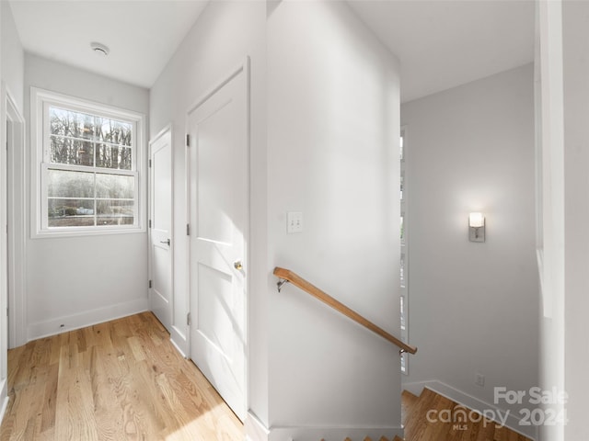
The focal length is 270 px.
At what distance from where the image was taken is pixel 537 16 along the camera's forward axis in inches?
58.4

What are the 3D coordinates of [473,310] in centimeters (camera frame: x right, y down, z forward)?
(189, 95, 287)

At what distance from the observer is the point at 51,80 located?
2.74 metres

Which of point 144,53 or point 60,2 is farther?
point 144,53

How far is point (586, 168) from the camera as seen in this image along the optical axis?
1.59 ft

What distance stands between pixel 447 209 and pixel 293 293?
2.38 m

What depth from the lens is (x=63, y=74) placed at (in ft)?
9.21

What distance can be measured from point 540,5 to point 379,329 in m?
1.85

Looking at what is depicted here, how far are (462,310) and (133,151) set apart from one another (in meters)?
4.22

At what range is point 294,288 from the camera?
1.49 meters

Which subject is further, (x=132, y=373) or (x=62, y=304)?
(x=62, y=304)

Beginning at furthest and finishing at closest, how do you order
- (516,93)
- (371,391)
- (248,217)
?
(516,93) > (371,391) > (248,217)

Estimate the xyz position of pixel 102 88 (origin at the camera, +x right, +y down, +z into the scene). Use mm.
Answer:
(-2141, -1473, 3035)

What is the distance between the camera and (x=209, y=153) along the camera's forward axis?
199 cm

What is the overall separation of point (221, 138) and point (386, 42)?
1.57 m

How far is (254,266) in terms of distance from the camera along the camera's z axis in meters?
1.49

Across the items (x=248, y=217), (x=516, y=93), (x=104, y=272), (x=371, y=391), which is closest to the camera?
(x=248, y=217)

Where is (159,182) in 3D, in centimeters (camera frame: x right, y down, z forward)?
(-148, -42, 299)

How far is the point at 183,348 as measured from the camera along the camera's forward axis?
2344 millimetres

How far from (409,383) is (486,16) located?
12.3ft

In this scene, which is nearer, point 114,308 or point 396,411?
point 396,411

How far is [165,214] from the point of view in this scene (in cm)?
285

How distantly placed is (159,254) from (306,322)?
7.16ft
